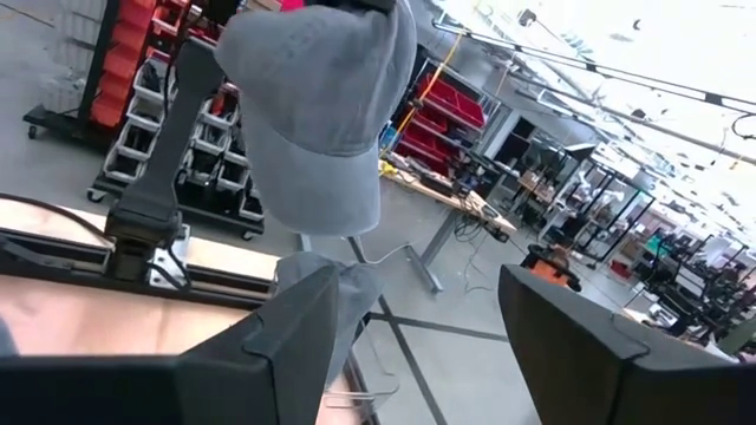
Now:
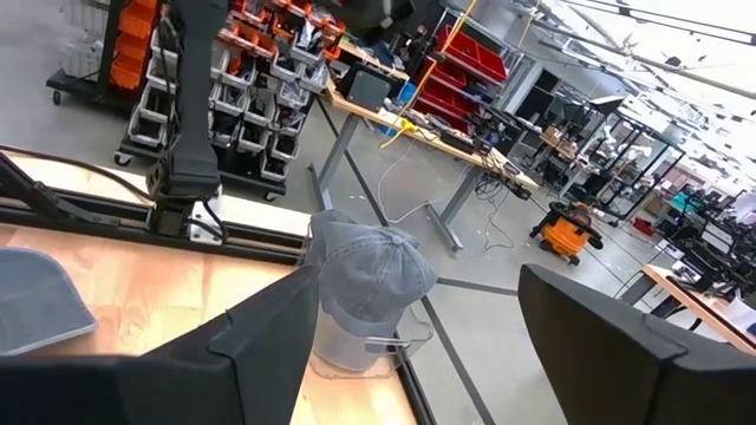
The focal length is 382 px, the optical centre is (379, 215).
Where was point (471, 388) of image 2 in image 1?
out of view
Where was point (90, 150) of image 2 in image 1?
[61, 186]
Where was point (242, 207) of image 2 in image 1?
[209, 249]
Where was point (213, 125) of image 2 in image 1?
[192, 164]
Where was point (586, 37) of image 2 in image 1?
[558, 88]
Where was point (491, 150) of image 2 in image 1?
[470, 193]
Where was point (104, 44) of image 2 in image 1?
[87, 82]
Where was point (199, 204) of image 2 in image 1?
[161, 247]
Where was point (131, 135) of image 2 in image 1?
[107, 171]
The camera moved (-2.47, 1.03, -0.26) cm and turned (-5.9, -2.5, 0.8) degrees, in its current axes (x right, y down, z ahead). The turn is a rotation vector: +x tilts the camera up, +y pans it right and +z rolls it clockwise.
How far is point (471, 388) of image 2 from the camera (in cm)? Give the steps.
Same point in image 1: out of view, so can't triangulate
Depth by eye ≈ 194.9 cm
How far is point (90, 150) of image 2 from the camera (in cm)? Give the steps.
Same point in image 1: (61, 186)
Lens distortion: small
With the camera's turn undone = (61, 186) rotated by (5.9, 2.5, -0.8) degrees = (84, 152)
Parallax in x = 84 - 90 = -6 px, too small to triangulate
Depth by eye ≈ 195.8 cm
